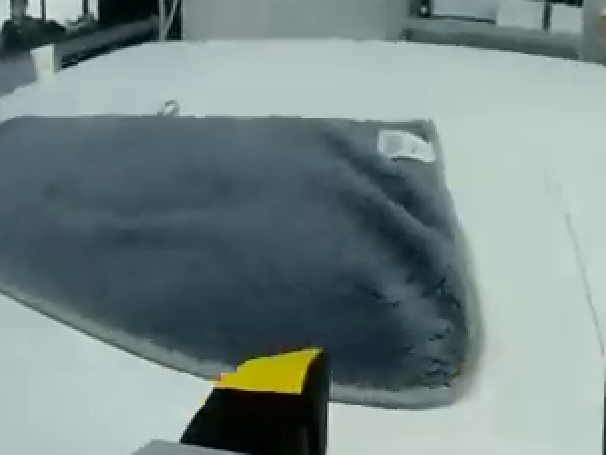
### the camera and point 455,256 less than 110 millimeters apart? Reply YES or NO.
NO

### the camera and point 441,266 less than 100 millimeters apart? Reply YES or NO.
NO

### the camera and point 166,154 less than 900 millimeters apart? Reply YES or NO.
YES

